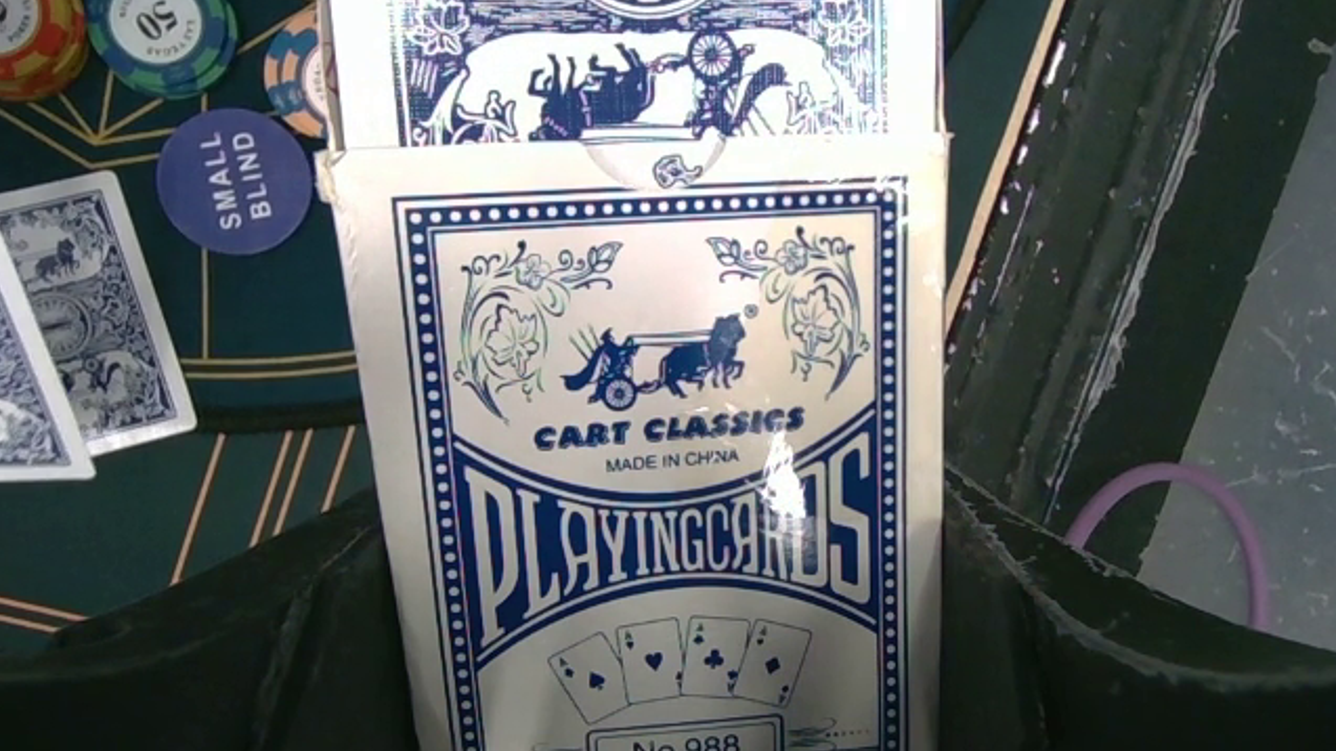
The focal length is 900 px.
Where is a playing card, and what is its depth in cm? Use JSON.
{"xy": [63, 223], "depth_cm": 28.5}
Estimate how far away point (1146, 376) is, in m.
0.358
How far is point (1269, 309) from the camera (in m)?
0.365
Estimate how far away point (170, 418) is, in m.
0.296
